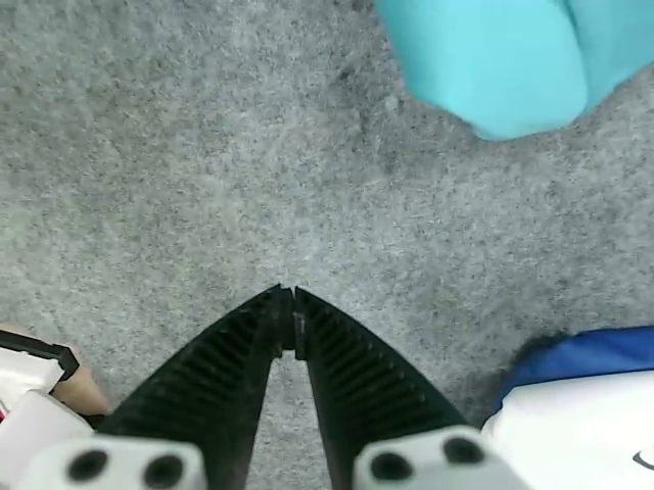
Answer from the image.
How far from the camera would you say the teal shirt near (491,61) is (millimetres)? The teal shirt near (491,61) sits about 105 mm away.
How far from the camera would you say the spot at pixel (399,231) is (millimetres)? The spot at pixel (399,231) sits about 204 mm away.
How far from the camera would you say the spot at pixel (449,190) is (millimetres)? The spot at pixel (449,190) sits about 194 mm away.
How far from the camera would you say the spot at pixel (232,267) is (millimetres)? The spot at pixel (232,267) sits about 218 mm away.
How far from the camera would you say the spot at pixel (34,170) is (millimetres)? The spot at pixel (34,170) sits about 199 mm away.
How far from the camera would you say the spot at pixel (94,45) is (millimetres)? The spot at pixel (94,45) sits about 174 mm away.
